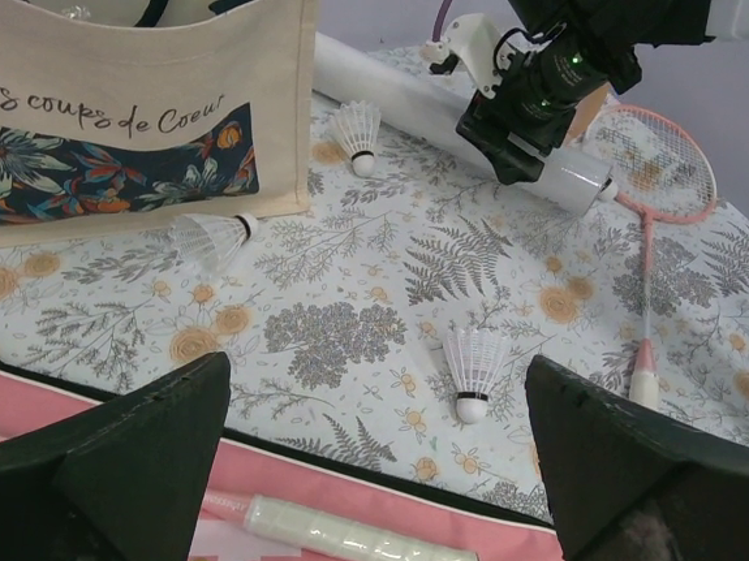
Q1. Relative to the white shuttlecock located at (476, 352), is the gripper positioned on the left or the right in this image?
Options: left | right
A1. left

Q2. When the white shuttlecock is moved to the beige tote, does it go right or left in the photo?
Options: left | right
A2. left

Q3. The beige tote remains still. In the picture, must the white shuttlecock travel down or up to get to it?
Options: up | down
A3. up

